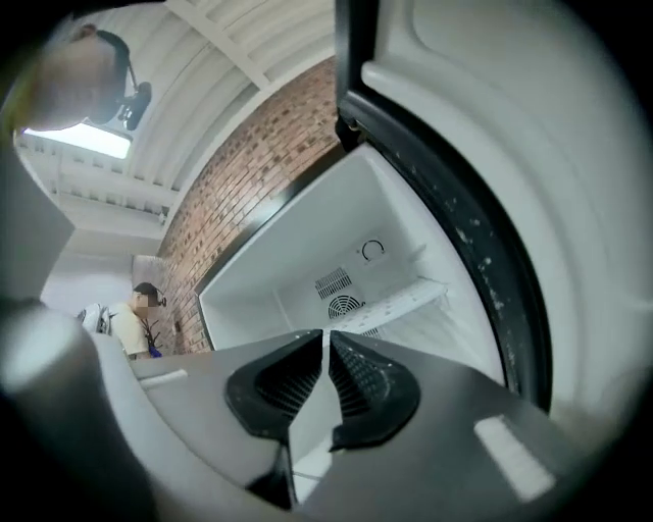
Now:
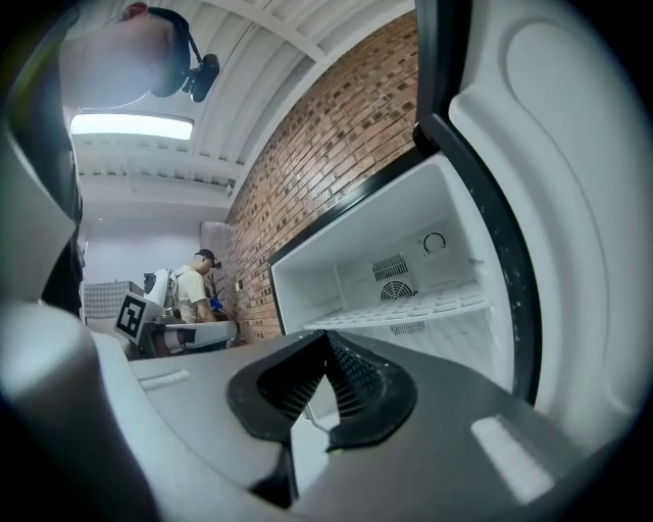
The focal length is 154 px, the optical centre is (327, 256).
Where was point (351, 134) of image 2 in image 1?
[287, 157]
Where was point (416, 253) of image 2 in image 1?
[357, 263]
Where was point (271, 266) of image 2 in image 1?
[199, 295]
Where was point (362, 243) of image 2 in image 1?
[299, 258]
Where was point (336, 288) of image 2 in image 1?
[279, 314]
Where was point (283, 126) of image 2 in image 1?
[220, 151]
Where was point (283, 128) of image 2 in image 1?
[220, 153]
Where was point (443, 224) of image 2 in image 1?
[379, 231]
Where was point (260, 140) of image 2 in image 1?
[198, 165]
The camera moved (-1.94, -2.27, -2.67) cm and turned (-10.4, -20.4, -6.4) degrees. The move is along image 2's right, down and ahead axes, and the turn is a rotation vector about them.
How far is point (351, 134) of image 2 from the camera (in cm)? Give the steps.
In image 1: (287, 157)
Lens distortion: too large to triangulate
Estimated depth ≈ 58.6 cm
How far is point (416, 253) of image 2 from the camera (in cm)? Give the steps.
In image 1: (357, 263)
Lens distortion: too large to triangulate
Estimated depth ≈ 32.2 cm
